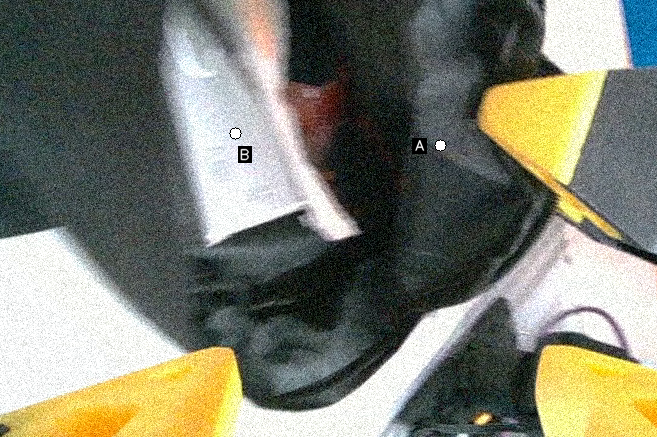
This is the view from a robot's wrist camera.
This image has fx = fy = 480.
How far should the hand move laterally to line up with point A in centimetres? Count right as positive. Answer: 2.1
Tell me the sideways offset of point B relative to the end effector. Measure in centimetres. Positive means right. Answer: -7.6
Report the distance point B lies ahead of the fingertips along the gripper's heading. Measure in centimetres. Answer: 16.1
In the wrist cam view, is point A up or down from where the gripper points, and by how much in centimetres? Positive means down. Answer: -0.8
